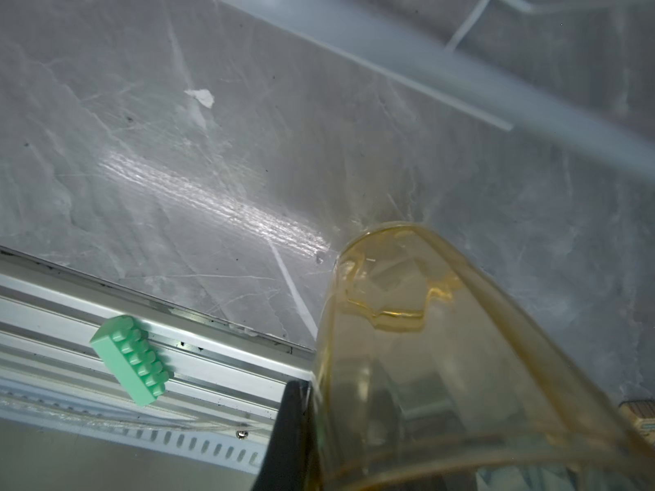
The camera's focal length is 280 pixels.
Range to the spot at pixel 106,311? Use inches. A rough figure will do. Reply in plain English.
The range from the camera to the spot at pixel 106,311 is 7 in.
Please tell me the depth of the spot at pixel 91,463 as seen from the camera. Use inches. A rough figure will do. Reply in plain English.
Judging by eye, the spot at pixel 91,463 is 9 in from the camera.
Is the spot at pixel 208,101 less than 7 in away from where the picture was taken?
yep
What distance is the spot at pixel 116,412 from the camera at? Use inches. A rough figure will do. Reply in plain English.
The spot at pixel 116,412 appears at a camera distance of 9 in.
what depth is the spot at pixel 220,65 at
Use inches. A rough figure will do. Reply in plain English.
In this image, the depth of the spot at pixel 220,65 is roughly 5 in.
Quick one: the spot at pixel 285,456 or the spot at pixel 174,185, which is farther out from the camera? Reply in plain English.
Of the pair the spot at pixel 174,185 and the spot at pixel 285,456, the one farther out is the spot at pixel 174,185.
